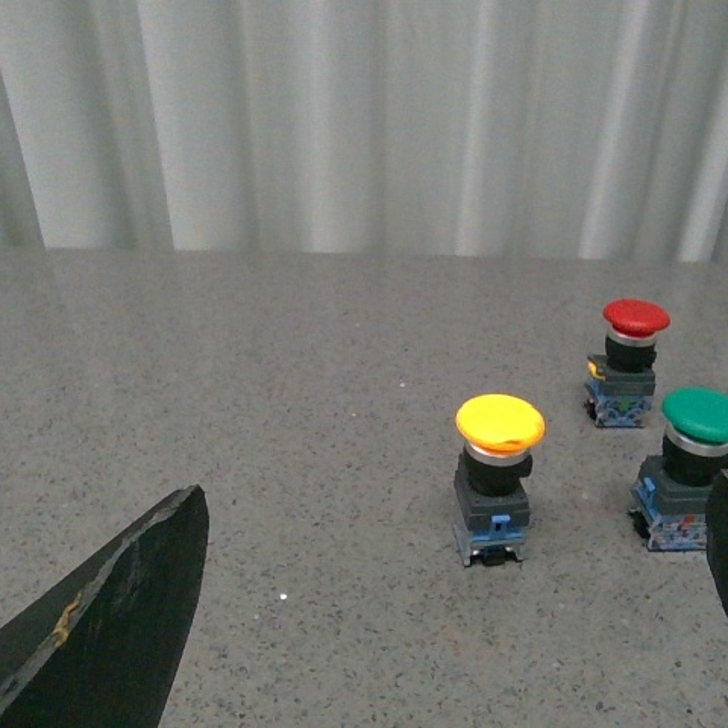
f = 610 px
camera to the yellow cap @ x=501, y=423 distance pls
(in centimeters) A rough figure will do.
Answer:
About 26 cm.
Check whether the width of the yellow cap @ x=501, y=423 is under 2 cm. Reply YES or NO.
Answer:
NO
